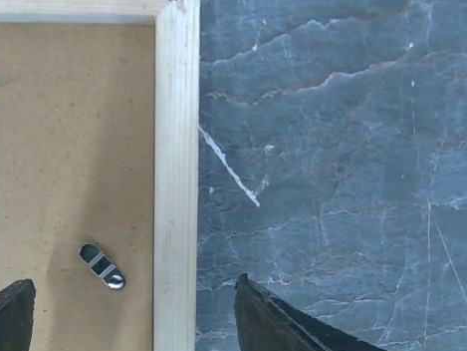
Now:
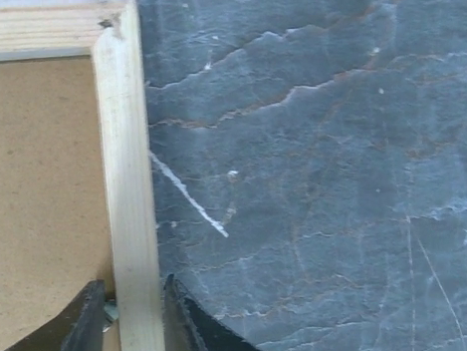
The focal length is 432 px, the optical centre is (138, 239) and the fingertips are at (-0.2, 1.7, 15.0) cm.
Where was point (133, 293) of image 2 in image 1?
[171, 246]
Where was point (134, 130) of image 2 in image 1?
[187, 94]
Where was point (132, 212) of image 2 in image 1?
[179, 172]
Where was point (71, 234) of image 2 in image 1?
[118, 185]
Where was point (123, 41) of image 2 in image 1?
[186, 13]
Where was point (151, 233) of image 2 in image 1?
[194, 195]
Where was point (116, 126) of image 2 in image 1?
[171, 88]
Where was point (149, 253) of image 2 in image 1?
[190, 214]
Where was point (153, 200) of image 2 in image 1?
[198, 164]
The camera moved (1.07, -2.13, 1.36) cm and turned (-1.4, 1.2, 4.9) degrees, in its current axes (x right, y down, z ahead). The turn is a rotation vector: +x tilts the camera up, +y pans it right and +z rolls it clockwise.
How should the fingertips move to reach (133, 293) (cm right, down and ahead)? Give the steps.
Match in image 1: (171, 246)
Lens distortion: small
With the camera's turn undone = (171, 246) rotated by (1.4, -1.2, -4.9) degrees = (162, 233)
Shift in y = 233 - 293 = -60 px
Pixels from centre = 233 - 239 = -6 px
Depth = (focal length * move down - pixels from centre * move ahead) / shift = (432 * (-2.13) - (-6) * 1.36) / (-60) = (-920.16 - (-8.16)) / (-60) = -912 / (-60) = 15.2 cm
Right of the camera = (x - centre x) * depth / focal length = (133 - 138) * 15.2 / 432 = -0.2 cm
Down from the camera = (y - centre y) * depth / focal length = (293 - 239) * 15.2 / 432 = 1.9 cm
From the fingertips = (right, down, depth) - fingertips = (-0.2, 1.9, 15.2) - (-0.2, 1.7, 15.0) = (0.0, 0.2, 0.2) cm
If I closed now, would that point be between the fingertips? yes
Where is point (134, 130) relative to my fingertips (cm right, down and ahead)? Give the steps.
Match in image 1: (187, 94)
Lens distortion: small
With the camera's turn undone = (187, 94) rotated by (1.4, -1.2, -4.9) degrees = (165, 79)
Shift in y = 79 - 130 = -51 px
Pixels from centre = 79 - 239 = -160 px
Depth = (focal length * move down - pixels from centre * move ahead) / shift = (432 * (-2.13) - (-160) * 1.36) / (-51) = (-920.16 - (-217.6)) / (-51) = -702.56 / (-51) = 13.8 cm
Right of the camera = (x - centre x) * depth / focal length = (134 - 138) * 13.8 / 432 = -0.1 cm
Down from the camera = (y - centre y) * depth / focal length = (130 - 239) * 13.8 / 432 = -3.5 cm
From the fingertips = (right, down, depth) - fingertips = (-0.1, -3.5, 13.8) - (-0.2, 1.7, 15.0) = (0.1, -5.2, -1.2) cm
If I closed now, would that point be between the fingertips? no
